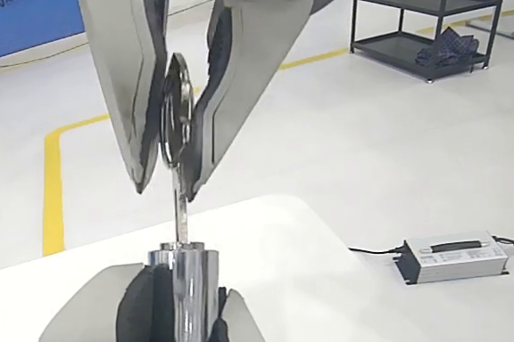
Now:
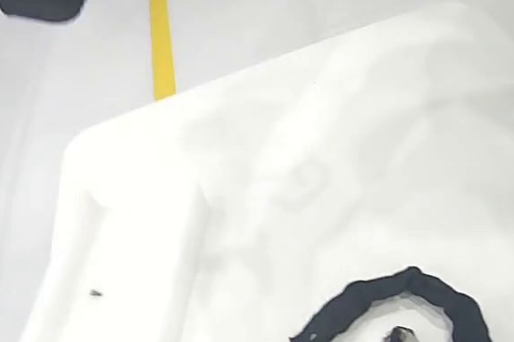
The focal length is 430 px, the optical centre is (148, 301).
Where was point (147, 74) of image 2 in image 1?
[37, 227]
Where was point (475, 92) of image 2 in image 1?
[301, 274]
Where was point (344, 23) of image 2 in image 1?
[211, 191]
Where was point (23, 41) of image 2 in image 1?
out of view
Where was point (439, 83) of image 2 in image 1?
[272, 265]
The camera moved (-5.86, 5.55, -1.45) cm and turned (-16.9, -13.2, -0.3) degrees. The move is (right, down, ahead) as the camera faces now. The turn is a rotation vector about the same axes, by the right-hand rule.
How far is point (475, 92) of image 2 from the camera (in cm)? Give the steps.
Same point in image 1: (301, 274)
Lens distortion: too large to triangulate
Estimated depth: about 44.2 cm
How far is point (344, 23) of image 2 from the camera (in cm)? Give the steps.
Same point in image 1: (211, 191)
Lens distortion: too large to triangulate
Estimated depth: about 158.9 cm
